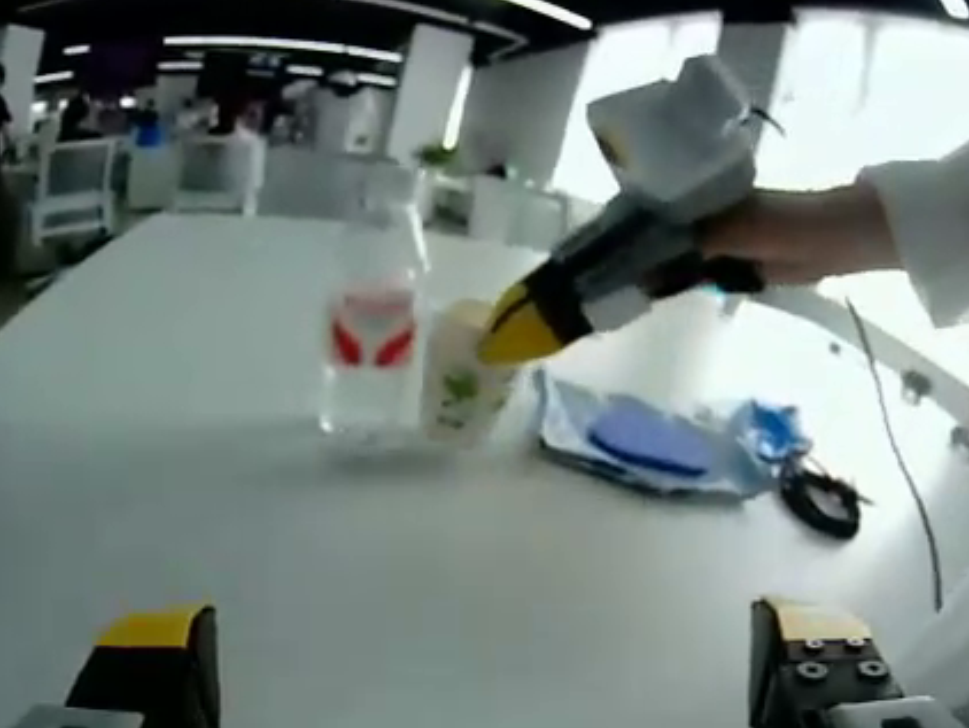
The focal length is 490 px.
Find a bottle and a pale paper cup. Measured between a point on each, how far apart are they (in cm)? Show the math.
Bottle: pixel (384, 251), depth ≈ 24.8 cm
Pale paper cup: pixel (464, 393), depth ≈ 29.4 cm
Gap across the image ≈ 8.6 cm
Depth gap = 29.4 - 24.8 = 4.6 cm
Straight-line distance = √(gap across the image² + depth gap²) = √(8.6² + 4.6²) = 9.8 cm
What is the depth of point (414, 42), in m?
4.52
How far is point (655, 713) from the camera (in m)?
0.18
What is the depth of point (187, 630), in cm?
8.3
